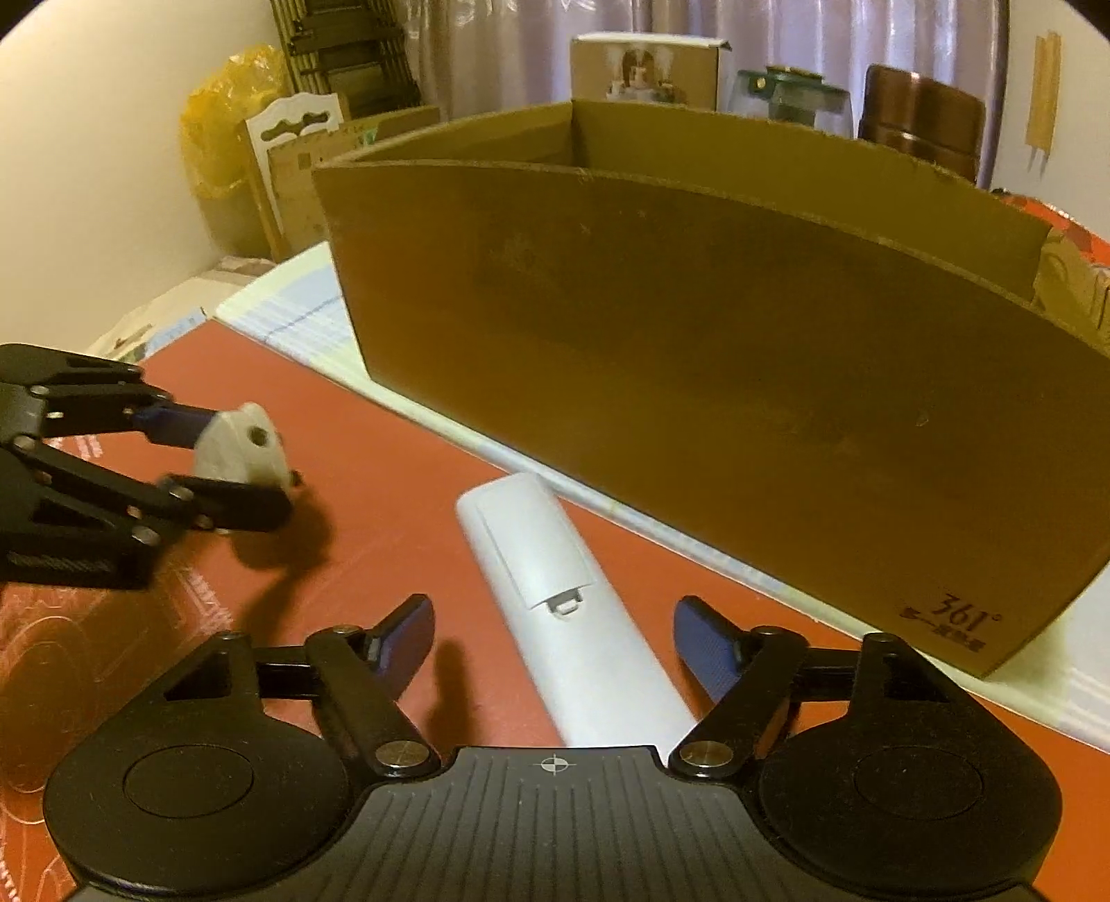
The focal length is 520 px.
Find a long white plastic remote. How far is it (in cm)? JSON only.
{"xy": [555, 590], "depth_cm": 16.2}
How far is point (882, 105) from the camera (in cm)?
26.7
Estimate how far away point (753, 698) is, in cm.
6.9
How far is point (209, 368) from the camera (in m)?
0.317
